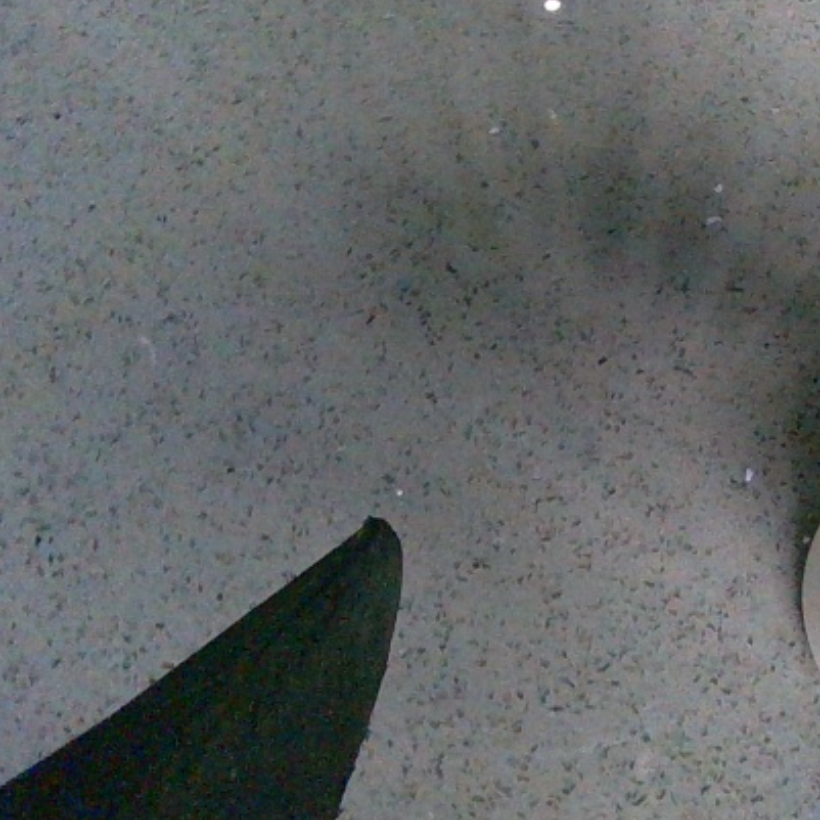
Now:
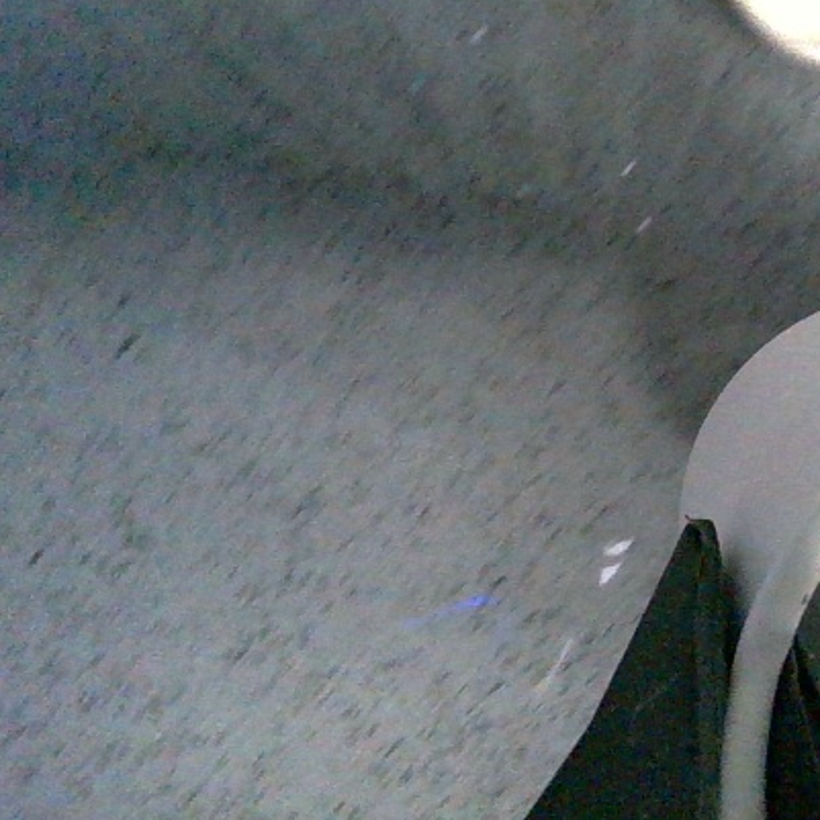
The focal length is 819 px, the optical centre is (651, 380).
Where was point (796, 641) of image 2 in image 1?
on the gripper
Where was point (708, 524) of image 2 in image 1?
on the gripper
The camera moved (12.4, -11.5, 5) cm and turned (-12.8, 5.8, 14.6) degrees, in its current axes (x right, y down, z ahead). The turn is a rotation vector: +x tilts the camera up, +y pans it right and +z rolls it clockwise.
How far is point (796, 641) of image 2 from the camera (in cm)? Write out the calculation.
Same point in image 1: it moves with the camera, so can't triangulate
Depth by eye ≈ 7.6 cm
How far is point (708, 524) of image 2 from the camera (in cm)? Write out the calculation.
Same point in image 1: it moves with the camera, so can't triangulate
Depth by eye ≈ 9.8 cm
